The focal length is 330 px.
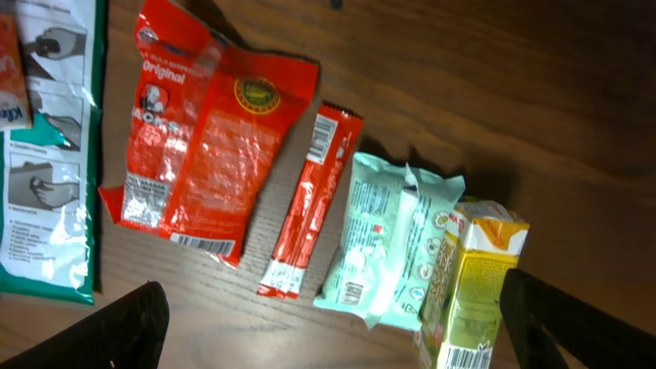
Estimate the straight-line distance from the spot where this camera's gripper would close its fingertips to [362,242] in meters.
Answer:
0.142

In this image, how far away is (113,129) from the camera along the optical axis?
245mm

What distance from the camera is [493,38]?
231 mm

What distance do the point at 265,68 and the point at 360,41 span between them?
68 millimetres

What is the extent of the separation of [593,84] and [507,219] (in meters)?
0.128

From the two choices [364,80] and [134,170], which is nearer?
[134,170]

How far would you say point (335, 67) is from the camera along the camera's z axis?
23.6 cm

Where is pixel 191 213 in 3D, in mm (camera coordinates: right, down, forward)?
(-87, 20, 217)

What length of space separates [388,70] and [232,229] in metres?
0.157

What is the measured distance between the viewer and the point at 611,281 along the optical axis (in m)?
0.269

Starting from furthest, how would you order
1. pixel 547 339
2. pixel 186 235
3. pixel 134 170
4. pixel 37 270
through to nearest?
pixel 37 270 > pixel 186 235 > pixel 134 170 > pixel 547 339

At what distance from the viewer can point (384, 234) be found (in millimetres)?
230

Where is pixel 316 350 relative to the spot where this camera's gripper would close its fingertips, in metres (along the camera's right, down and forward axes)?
(-0.007, 0.109, 0.190)

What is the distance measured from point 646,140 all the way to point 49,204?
44.4 centimetres

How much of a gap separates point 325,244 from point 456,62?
166mm

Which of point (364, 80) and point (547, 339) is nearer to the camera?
point (547, 339)

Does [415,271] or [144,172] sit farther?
[415,271]

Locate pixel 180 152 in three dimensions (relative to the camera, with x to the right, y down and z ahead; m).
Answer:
(-0.088, -0.019, 0.204)

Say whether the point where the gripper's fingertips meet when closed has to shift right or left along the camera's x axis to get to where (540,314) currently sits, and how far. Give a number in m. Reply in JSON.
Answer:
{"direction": "right", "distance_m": 0.051}

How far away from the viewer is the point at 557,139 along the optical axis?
0.245 m

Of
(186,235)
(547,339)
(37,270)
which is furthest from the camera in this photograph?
(37,270)

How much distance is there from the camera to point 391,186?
22.9 cm

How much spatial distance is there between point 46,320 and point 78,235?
96mm

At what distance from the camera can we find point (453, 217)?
22.1 cm

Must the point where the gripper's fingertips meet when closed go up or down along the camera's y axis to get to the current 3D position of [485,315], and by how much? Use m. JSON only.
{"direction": "down", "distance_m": 0.050}

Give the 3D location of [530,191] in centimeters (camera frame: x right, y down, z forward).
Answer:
(15.8, 0.6, 25.3)

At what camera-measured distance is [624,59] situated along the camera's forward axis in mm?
233
